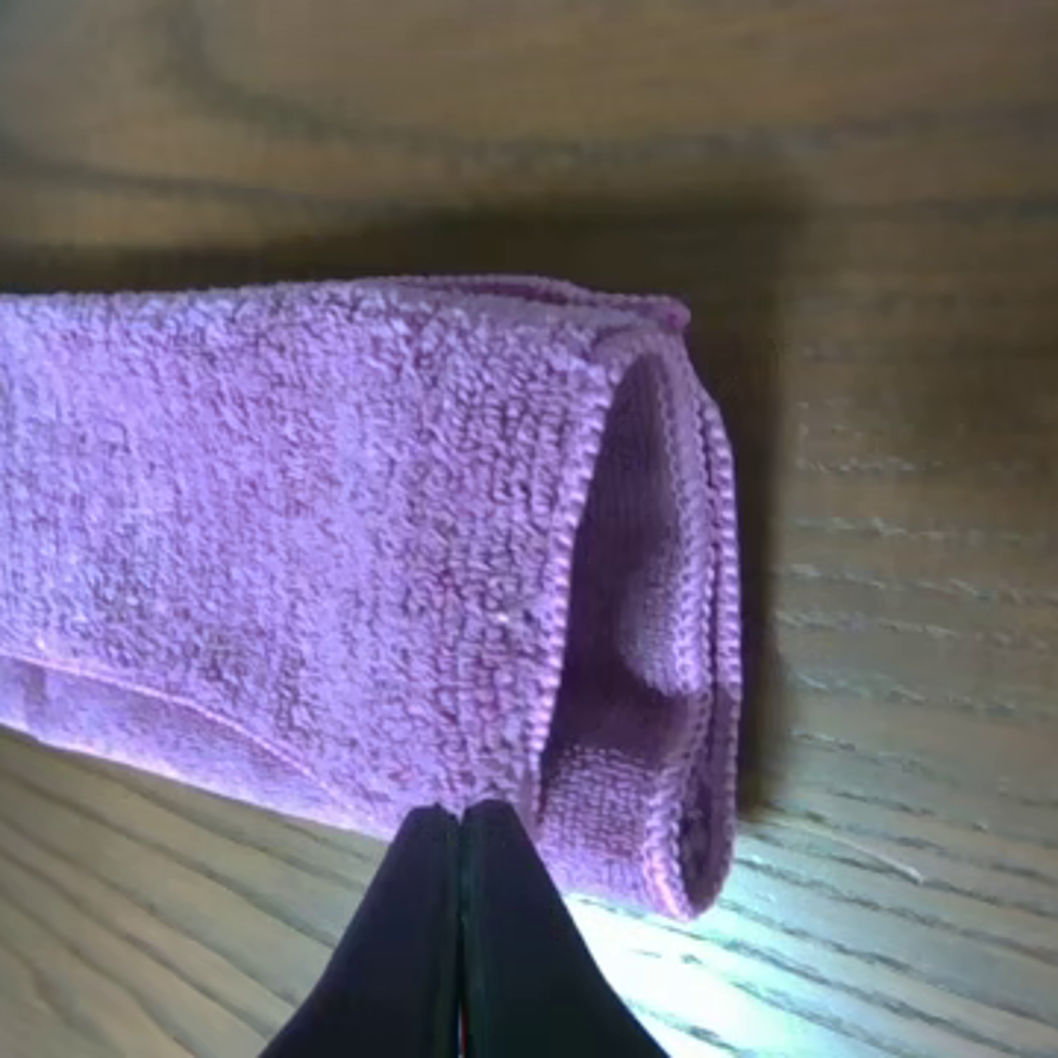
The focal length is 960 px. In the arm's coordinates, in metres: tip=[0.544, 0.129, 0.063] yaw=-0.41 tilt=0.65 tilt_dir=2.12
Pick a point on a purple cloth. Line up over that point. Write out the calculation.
Purple cloth: pixel (289, 539)
Where the gripper would land: (630, 745)
Error right in the picture ≈ -0.058 m
Error up in the picture ≈ 0.027 m
Picture right, in the arm's axes = (cos(yaw), sin(yaw)) = (cos(-0.41), sin(-0.41)) = (0.917, -0.399)
Picture up, in the arm's axes = (-sin(yaw), cos(yaw)) = (0.399, 0.917)
Move = error right × picture right + error up × picture up = -0.058 × (0.917, -0.399) + 0.027 × (0.399, 0.917) = (-0.042, 0.048) m
New position = tip + move = (0.544, 0.129) + (-0.042, 0.048) = (0.502, 0.177) m
Distance to move = √((-0.042)² + 0.048²) = 0.064 m
Lined up already (within 0.02 m)? 0.064 ≥ 0.02, so no
